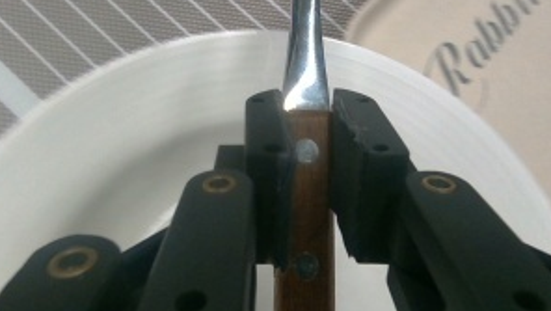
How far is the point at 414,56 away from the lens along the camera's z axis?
0.602 ft

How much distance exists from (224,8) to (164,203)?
95mm

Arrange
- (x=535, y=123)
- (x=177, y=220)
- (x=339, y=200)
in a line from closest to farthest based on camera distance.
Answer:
(x=177, y=220)
(x=339, y=200)
(x=535, y=123)

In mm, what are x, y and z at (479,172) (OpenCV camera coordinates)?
(72, 6, 142)

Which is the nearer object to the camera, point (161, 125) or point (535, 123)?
point (161, 125)

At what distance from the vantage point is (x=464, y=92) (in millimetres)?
181

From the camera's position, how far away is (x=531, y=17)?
19.3 centimetres

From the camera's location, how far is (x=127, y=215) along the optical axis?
13.9 centimetres

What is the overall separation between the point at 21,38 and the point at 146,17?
5.3 centimetres

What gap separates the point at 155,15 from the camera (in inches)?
7.14

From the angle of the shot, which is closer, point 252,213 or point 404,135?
point 252,213

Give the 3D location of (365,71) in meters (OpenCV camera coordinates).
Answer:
(0.032, -0.030, 0.145)

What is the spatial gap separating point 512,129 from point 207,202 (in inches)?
6.22

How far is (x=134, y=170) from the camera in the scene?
137 millimetres

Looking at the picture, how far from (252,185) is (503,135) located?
144 mm

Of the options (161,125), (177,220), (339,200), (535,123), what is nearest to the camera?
(177,220)

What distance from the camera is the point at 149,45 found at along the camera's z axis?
178mm

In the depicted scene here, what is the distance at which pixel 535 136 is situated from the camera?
17.7 centimetres

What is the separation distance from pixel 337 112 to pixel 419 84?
60mm

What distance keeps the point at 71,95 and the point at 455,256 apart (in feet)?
0.39

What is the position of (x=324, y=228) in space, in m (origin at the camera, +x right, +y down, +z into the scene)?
(0.012, 0.018, 0.097)

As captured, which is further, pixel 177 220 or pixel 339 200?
pixel 339 200

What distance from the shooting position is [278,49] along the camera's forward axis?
0.468ft
